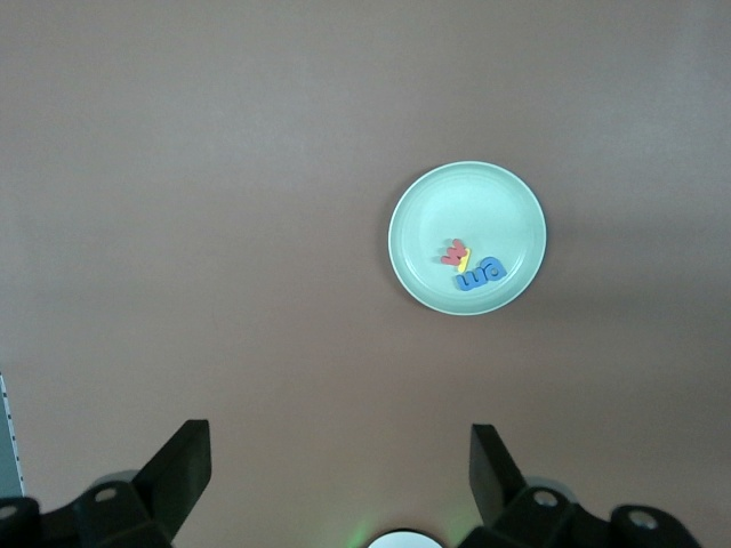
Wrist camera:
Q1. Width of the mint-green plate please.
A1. 0.199 m

